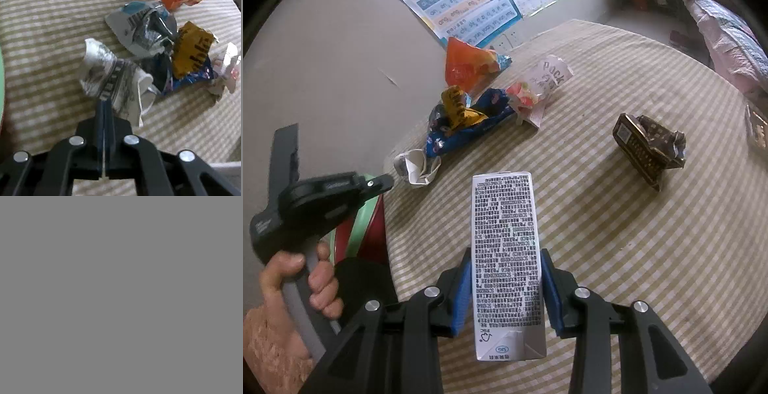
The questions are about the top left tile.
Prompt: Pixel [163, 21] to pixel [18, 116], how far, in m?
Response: 0.185 meters

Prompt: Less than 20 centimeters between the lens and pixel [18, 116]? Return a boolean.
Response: true

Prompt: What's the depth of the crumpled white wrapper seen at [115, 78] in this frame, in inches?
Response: 6.1 inches

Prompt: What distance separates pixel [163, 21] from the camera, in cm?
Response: 19.2 centimeters

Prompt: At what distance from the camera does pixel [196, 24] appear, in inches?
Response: 10.4 inches

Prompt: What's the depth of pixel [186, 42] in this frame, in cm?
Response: 17.4 centimeters

